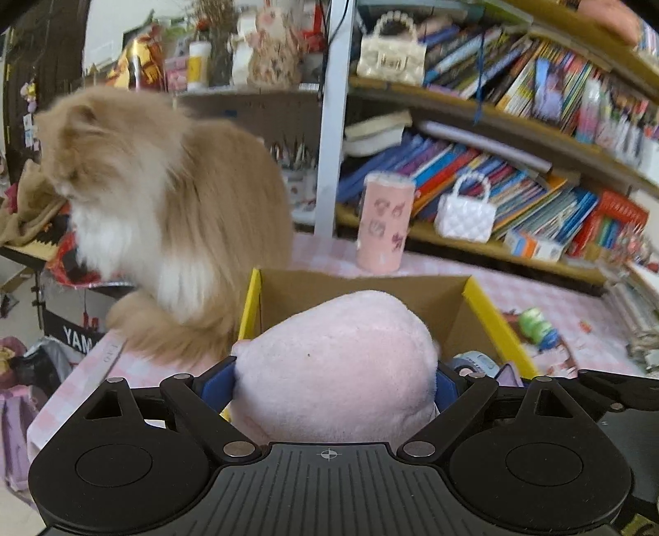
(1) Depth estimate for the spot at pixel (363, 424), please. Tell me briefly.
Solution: Close to 102 millimetres.
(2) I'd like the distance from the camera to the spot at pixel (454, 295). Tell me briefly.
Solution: Around 337 millimetres.
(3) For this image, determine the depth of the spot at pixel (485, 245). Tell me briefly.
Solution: About 613 millimetres.
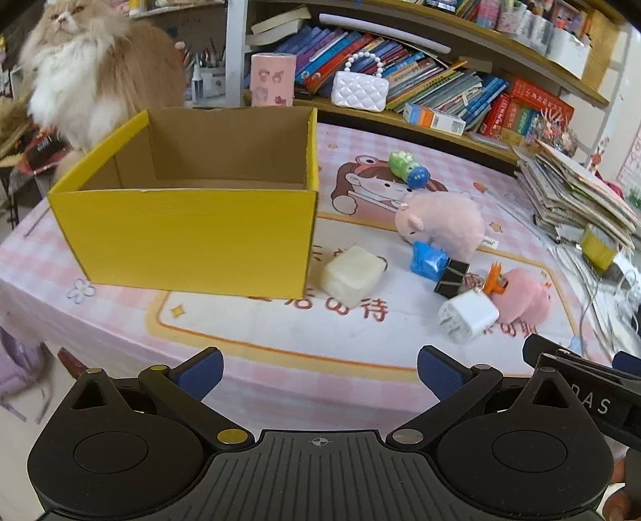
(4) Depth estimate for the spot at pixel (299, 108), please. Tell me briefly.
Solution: Close to 353 millimetres.
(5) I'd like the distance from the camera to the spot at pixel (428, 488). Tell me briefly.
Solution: Around 43 millimetres.
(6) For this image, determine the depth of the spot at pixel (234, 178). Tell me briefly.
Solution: About 419 millimetres.
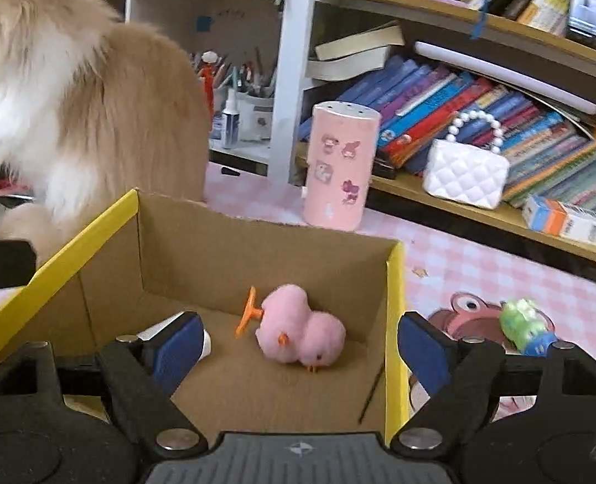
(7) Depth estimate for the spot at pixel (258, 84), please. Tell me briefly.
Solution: Close to 842 millimetres.
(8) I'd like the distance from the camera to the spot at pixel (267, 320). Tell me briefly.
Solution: Around 347 millimetres.
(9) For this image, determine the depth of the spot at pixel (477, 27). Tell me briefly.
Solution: About 464 millimetres.
